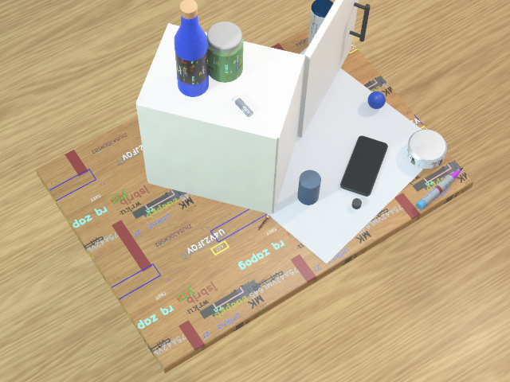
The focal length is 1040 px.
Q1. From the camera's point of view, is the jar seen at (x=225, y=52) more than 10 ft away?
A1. Nope

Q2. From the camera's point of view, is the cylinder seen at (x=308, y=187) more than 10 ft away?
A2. Nope

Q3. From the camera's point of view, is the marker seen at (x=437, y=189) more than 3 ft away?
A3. Yep

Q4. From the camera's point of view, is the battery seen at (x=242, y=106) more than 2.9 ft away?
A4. Yep

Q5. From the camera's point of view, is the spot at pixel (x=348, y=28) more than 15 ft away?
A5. Nope

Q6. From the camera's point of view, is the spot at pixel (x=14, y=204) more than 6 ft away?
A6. Yep

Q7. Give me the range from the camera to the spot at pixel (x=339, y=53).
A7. The camera depth at the spot at pixel (x=339, y=53) is 7.5 ft.

